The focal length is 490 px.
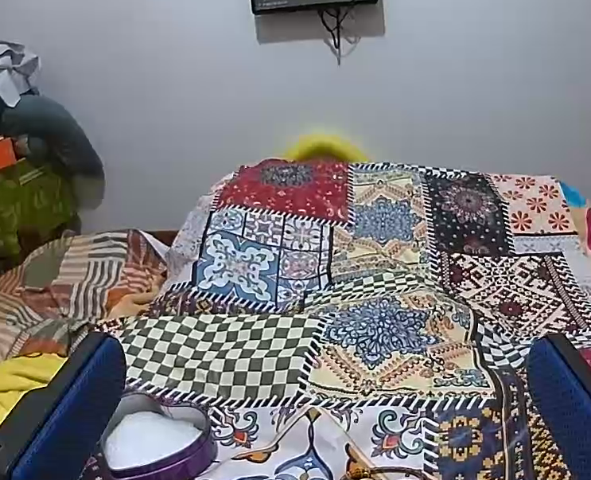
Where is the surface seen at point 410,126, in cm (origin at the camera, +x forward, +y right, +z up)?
(156.5, 37.8, 37.4)

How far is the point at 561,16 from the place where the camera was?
1.300 metres

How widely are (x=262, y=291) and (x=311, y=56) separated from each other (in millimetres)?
1030

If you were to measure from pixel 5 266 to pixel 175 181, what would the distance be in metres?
0.724

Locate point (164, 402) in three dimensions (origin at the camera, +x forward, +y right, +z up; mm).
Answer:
(460, -131, -162)

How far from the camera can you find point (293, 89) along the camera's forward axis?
1.579 m

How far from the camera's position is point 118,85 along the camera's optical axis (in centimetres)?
166.7

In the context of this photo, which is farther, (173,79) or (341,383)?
(173,79)

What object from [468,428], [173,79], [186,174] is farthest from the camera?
[186,174]

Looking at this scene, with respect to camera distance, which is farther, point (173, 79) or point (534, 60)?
point (173, 79)

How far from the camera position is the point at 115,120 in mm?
1730

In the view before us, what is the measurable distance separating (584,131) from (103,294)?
1558 mm

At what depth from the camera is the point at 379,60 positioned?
1.487m

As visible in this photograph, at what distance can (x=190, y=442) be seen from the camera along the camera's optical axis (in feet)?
1.213

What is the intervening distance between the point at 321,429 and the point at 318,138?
4.416ft

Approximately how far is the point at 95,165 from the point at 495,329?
5.300 ft

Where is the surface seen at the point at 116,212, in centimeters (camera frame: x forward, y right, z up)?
(190.4, -72.7, 10.5)

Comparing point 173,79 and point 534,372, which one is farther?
point 173,79

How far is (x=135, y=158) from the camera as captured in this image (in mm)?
1785

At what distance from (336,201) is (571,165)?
1.094 meters

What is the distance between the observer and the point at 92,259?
1.166 m

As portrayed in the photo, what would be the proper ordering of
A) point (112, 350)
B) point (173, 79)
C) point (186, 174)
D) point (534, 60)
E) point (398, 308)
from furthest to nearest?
1. point (186, 174)
2. point (173, 79)
3. point (534, 60)
4. point (398, 308)
5. point (112, 350)

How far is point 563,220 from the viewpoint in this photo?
0.804 metres
